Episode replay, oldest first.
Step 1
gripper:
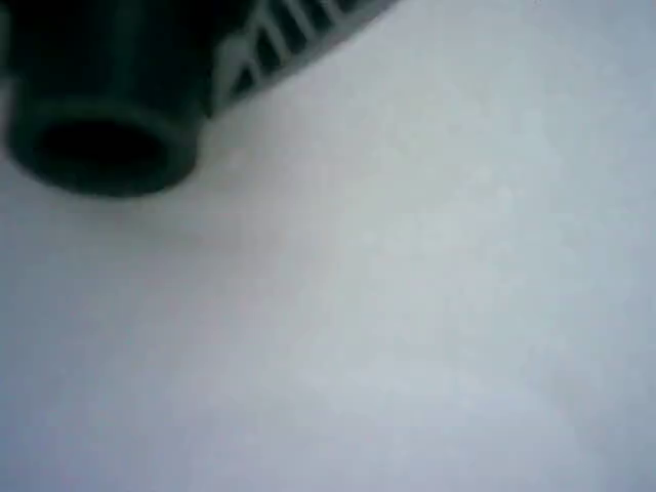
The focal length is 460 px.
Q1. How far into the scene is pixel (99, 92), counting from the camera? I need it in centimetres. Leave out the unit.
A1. 6.2

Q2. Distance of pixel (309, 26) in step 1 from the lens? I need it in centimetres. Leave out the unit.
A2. 6.7

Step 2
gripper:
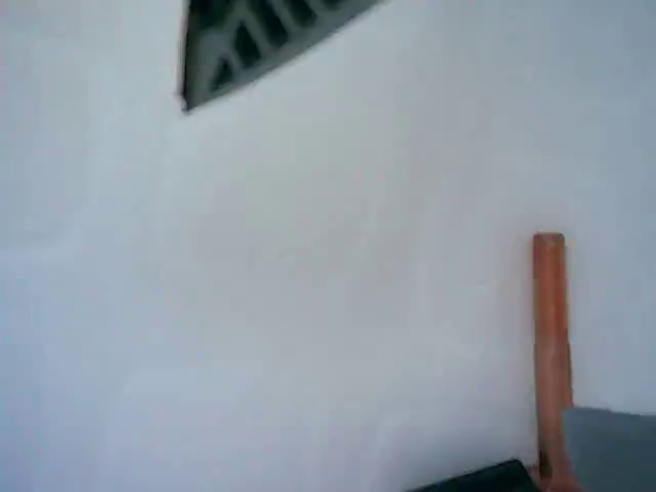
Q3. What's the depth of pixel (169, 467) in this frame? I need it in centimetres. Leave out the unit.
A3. 23.4

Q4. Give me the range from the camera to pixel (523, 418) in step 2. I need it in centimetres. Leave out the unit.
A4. 23.8

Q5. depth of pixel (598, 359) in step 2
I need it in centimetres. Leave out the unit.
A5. 24.4

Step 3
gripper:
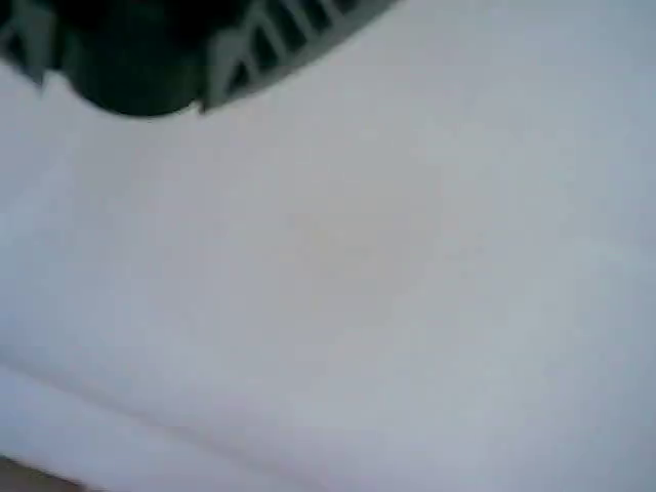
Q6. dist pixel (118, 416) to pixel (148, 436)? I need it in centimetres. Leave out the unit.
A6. 1.4

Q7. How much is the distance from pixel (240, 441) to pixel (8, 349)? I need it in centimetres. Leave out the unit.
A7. 9.9

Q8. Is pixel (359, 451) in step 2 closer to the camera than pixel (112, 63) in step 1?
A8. No.

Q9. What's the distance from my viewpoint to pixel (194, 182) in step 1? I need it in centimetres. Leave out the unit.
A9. 11.3

